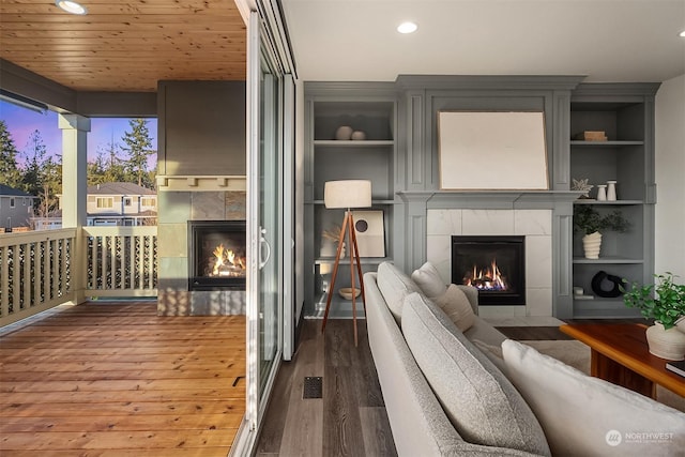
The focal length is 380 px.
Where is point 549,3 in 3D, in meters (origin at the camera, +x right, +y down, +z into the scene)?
(1.41, -1.53, 2.59)

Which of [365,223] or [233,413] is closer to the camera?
[233,413]

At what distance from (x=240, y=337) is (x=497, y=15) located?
3287 mm

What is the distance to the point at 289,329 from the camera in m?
2.95

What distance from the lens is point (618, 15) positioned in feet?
9.01

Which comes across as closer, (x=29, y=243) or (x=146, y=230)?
(x=29, y=243)

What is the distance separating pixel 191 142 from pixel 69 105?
153cm

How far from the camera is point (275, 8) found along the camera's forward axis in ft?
7.09

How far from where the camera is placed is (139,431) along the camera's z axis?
1.97 meters

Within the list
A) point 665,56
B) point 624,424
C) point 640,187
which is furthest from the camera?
point 640,187

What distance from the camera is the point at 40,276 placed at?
12.9ft

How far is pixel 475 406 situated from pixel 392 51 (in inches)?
124

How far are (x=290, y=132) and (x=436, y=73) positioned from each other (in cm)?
182

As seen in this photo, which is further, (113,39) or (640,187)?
(640,187)

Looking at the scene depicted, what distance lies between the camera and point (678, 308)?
1848 millimetres

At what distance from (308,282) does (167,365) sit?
168 centimetres

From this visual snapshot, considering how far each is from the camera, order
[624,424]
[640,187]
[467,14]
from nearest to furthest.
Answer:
[624,424], [467,14], [640,187]

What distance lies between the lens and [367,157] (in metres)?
4.57

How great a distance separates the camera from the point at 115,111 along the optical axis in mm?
4422

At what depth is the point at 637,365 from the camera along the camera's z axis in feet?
6.08

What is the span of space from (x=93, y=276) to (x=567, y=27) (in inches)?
214

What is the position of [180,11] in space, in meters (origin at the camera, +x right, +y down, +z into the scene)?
(-1.17, -1.56, 2.74)

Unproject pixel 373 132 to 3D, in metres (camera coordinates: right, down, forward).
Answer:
(0.37, -1.16, 4.61)
